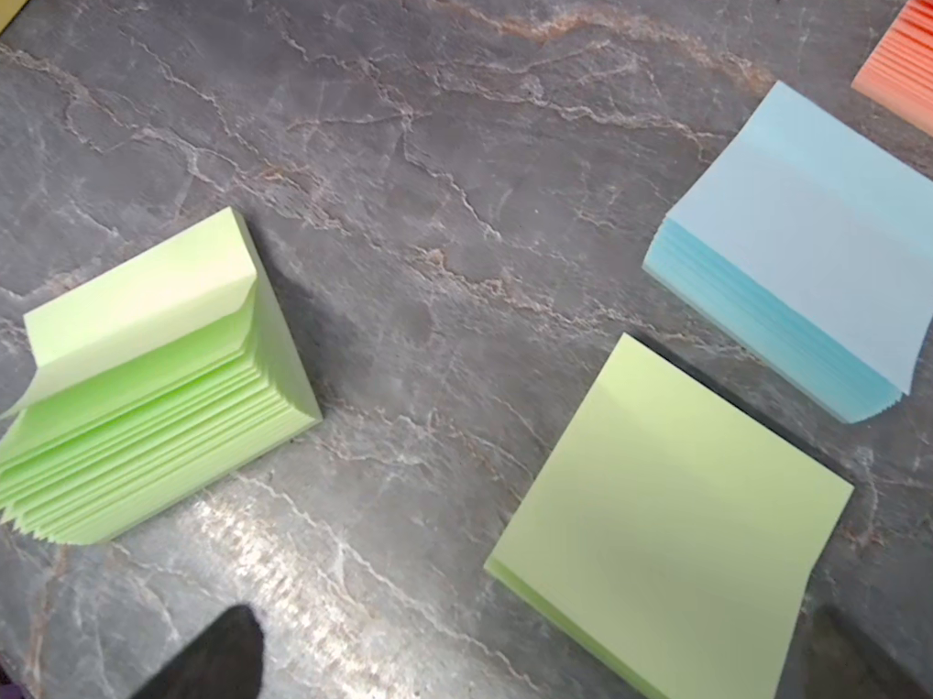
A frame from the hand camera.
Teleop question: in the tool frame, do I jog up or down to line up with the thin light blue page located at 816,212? up
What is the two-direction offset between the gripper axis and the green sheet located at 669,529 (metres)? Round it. right: 0.04m, then down: 0.05m
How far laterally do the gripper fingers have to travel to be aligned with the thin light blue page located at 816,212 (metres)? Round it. right: 0.09m
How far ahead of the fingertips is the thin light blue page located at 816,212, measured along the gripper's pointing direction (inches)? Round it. 5in
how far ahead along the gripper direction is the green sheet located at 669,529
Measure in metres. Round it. 0.07m
